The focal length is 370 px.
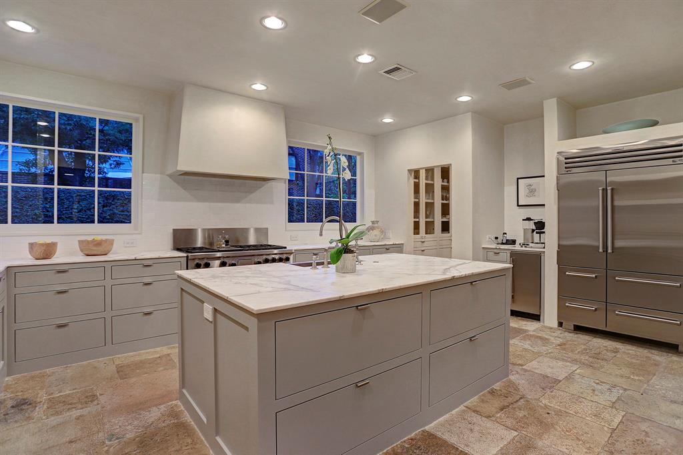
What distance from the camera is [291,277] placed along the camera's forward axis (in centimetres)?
213

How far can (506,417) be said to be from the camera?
2248 mm

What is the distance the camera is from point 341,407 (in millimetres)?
1725

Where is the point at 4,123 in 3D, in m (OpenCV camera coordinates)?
(-3.05, -0.94, 3.33)

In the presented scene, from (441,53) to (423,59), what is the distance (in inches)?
6.8

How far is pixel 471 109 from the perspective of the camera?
179 inches

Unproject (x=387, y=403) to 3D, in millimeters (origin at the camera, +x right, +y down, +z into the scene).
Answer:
(238, 917, 1921)

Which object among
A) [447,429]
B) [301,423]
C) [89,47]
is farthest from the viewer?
[89,47]

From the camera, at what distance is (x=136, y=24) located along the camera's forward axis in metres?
2.59

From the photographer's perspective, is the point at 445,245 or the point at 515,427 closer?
the point at 515,427

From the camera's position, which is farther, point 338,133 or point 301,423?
point 338,133

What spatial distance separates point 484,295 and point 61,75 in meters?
4.20

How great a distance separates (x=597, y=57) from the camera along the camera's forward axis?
3098mm

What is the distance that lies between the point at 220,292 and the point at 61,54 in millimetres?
2837

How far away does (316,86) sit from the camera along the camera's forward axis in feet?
12.5

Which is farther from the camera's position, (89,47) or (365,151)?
(365,151)

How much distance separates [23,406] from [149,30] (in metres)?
2.69

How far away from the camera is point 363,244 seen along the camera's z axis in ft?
16.7

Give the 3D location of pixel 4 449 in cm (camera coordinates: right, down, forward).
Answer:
(-176, 116, 192)

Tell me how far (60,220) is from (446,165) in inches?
176

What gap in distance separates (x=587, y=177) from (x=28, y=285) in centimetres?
522

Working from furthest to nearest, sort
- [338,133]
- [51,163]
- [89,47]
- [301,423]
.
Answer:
[338,133], [51,163], [89,47], [301,423]

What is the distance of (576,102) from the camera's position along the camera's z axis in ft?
13.9
